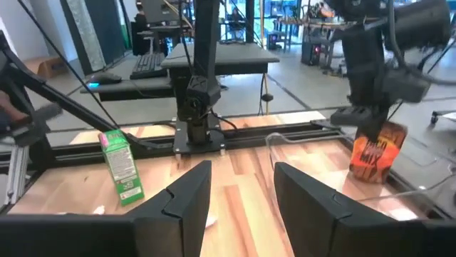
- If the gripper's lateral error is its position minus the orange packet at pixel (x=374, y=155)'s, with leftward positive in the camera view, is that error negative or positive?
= positive
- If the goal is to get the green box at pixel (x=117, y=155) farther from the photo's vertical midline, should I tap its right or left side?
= right
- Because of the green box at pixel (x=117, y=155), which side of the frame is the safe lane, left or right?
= right
